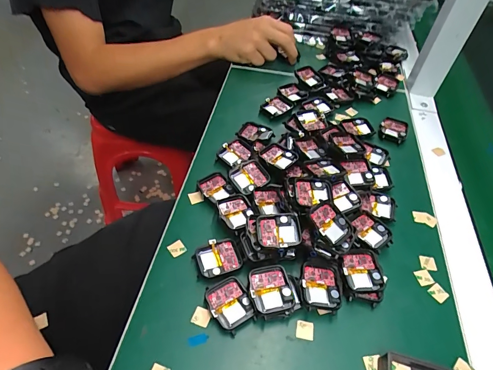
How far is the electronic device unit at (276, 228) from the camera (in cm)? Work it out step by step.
Endpoints: (256, 230), (300, 230)
Physical span ≈ 4.3 cm
Span in the image = 300 − 256 = 44 px
Focal length ≈ 340 px
Depth = focal length × physical span ÷ span in the image = 340 × 4.3 ÷ 44 = 33.2 cm
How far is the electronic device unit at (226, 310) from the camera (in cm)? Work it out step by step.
Endpoints: (208, 288), (233, 336)
Physical span ≈ 5.0 cm
Span in the image = √((233 − 208)² + (336 − 288)²) = 54 px
Depth = focal length × physical span ÷ span in the image = 340 × 5.0 ÷ 54 = 31.5 cm
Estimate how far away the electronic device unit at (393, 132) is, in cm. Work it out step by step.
Endpoints: (379, 125), (407, 135)
Physical span ≈ 4.3 cm
Span in the image = √((407 − 379)² + (135 − 125)²) = 30 px
Depth = focal length × physical span ÷ span in the image = 340 × 4.3 ÷ 30 = 48.7 cm
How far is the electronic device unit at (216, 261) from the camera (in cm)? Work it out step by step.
Endpoints: (196, 264), (239, 254)
Physical span ≈ 4.4 cm
Span in the image = √((239 − 196)² + (264 − 254)²) = 44 px
Depth = focal length × physical span ÷ span in the image = 340 × 4.4 ÷ 44 = 34.0 cm
